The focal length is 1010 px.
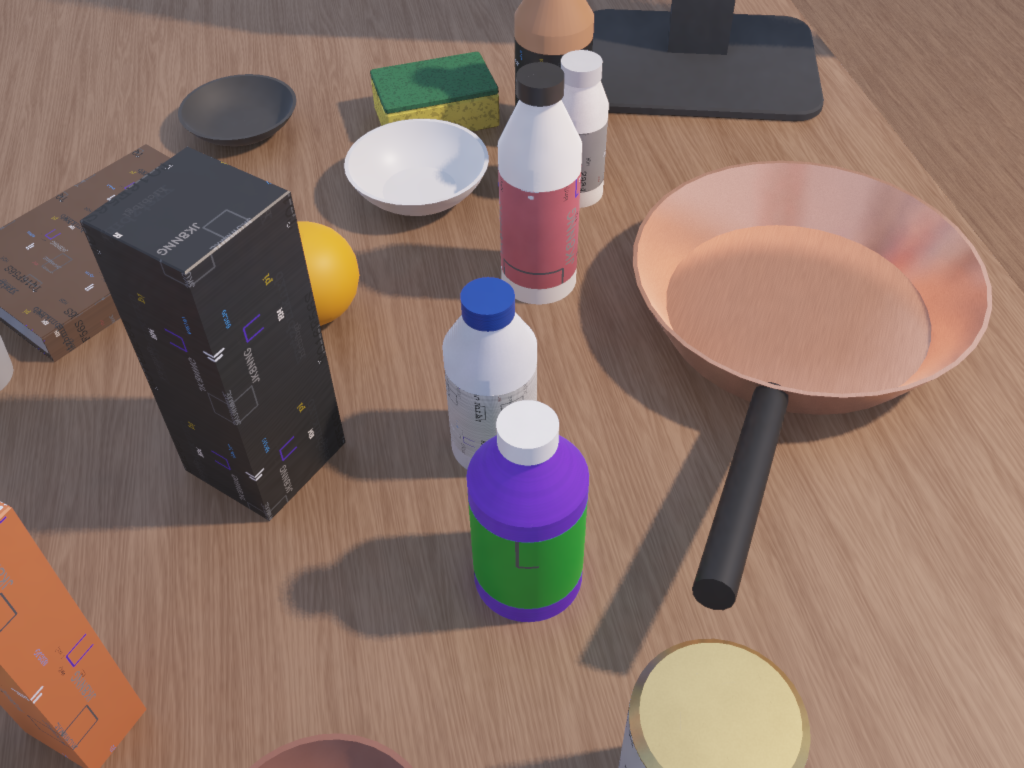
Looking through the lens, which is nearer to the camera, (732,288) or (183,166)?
(183,166)

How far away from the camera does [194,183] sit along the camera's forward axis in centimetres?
50.5

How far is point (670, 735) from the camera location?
1.339 ft

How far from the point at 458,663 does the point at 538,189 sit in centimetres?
30.3

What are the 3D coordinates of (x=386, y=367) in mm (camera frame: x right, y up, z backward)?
(-86, 11, -695)

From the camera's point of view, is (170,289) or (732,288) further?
(732,288)

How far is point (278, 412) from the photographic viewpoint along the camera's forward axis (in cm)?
57.1

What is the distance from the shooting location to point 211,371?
515 mm

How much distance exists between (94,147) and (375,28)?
0.980ft

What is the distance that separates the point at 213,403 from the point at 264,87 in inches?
18.07

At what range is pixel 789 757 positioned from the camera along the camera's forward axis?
0.402 meters

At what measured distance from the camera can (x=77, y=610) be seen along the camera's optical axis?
1.485 feet

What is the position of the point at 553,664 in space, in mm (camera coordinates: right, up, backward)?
(23, -152, -547)

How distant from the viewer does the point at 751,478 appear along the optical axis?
55.4 centimetres

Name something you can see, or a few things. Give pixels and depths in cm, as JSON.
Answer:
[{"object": "box", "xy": [223, 324], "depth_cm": 49.9}, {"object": "sponge", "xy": [438, 91], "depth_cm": 85.3}]

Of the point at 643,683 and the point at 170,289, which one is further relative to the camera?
the point at 170,289

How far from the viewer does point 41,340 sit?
2.288 ft

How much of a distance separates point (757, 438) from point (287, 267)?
27.9 cm
